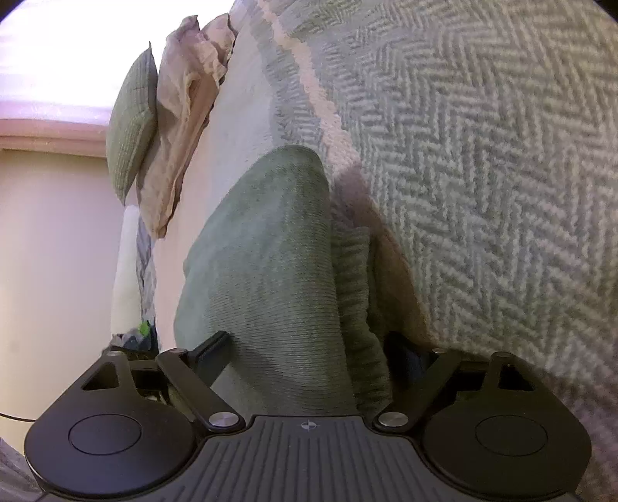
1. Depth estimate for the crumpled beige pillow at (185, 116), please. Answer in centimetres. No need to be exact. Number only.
60
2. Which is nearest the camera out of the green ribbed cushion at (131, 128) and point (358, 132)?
point (358, 132)
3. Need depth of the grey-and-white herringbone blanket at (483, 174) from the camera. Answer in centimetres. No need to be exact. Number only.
9
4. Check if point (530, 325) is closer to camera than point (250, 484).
No.
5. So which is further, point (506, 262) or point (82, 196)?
point (82, 196)
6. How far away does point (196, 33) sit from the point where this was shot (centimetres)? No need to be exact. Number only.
58
